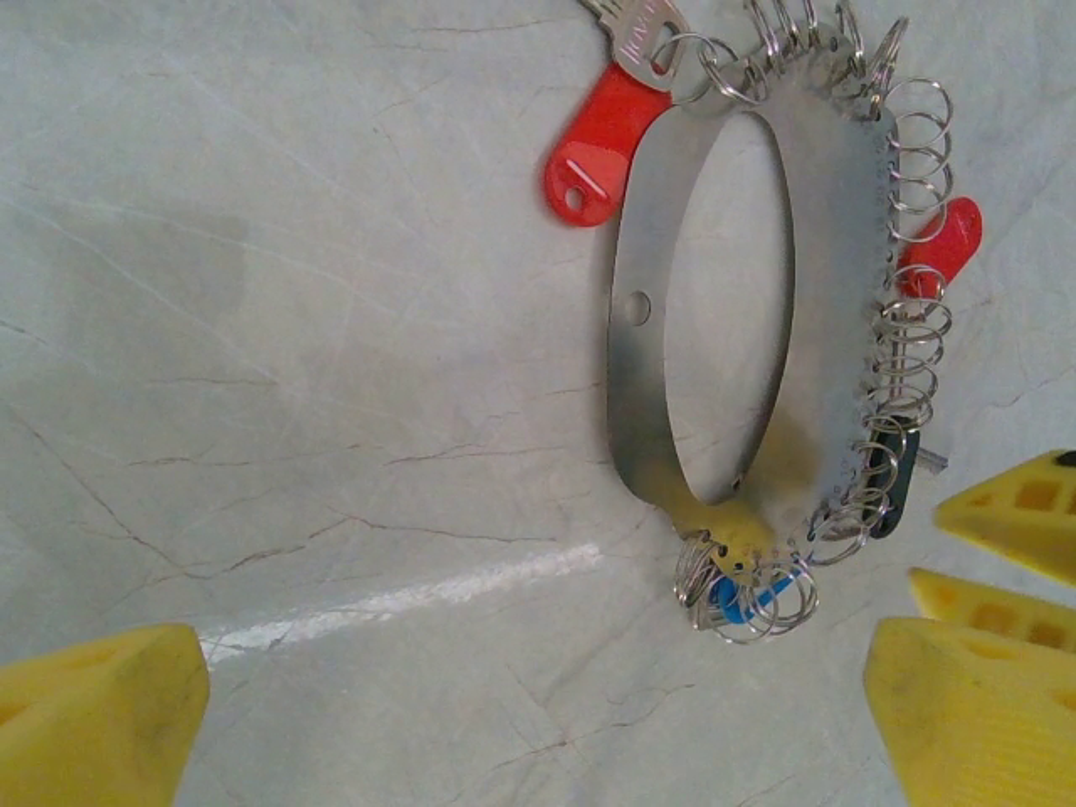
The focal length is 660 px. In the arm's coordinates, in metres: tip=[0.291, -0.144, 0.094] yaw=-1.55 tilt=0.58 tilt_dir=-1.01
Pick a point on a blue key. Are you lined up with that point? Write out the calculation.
Blue key: pixel (735, 606)
Going straight down, the gripper lands at: (377, 507)
Gap right in the image: about 0.121 m
Gap up in the image: about -0.055 m
Image right, in the arm's axes = (cos(yaw), sin(yaw)) = (cos(-1.55), sin(-1.55)) = (0.021, -1.000)
Image up, in the arm's axes = (-sin(yaw), cos(yaw)) = (1.000, 0.021)
Move = gap right * image right + gap up * image up = 0.121 * (0.021, -1.000) + (-0.055) * (1.000, 0.021) = (-0.052, -0.122) m
New position = tip + move = (0.291, -0.144) + (-0.052, -0.122) = (0.239, -0.266) m
Length of the move = sqrt((-0.052)^2 + (-0.122)^2) = 0.133 m
Lined up (within 0.02 m)? 0.133 >= 0.02, so no
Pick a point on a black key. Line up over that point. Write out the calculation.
Black key: pixel (893, 479)
Going straight down, the gripper lands at: (377, 507)
Gap right in the image: about 0.200 m
Gap up in the image: about -0.021 m (as if seen from straight overhead; perspective puts the point's pixel above the landing spot)
Image right, in the arm's axes = (cos(yaw), sin(yaw)) = (cos(-1.55), sin(-1.55)) = (0.021, -1.000)
Image up, in the arm's axes = (-sin(yaw), cos(yaw)) = (1.000, 0.021)
Move = gap right * image right + gap up * image up = 0.200 * (0.021, -1.000) + (-0.021) * (1.000, 0.021) = (-0.017, -0.200) m
New position = tip + move = (0.291, -0.144) + (-0.017, -0.200) = (0.274, -0.344) m
Length of the move = sqrt((-0.017)^2 + (-0.200)^2) = 0.201 m
Lined up to begin with (within 0.02 m)? 0.201 >= 0.02, so no
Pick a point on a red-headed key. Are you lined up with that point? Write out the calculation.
Red-headed key: pixel (597, 150)
Going straight down, the gripper lands at: (377, 507)
Gap right in the image: about 0.060 m
Gap up in the image: about 0.086 m
Image right, in the arm's axes = (cos(yaw), sin(yaw)) = (cos(-1.55), sin(-1.55)) = (0.021, -1.000)
Image up, in the arm's axes = (-sin(yaw), cos(yaw)) = (1.000, 0.021)
Move = gap right * image right + gap up * image up = 0.060 * (0.021, -1.000) + 0.086 * (1.000, 0.021) = (0.087, -0.058) m
New position = tip + move = (0.291, -0.144) + (0.087, -0.058) = (0.378, -0.202) m
Length of the move = sqrt(0.087^2 + (-0.058)^2) = 0.105 m
Lined up (within 0.02 m)? 0.105 >= 0.02, so no
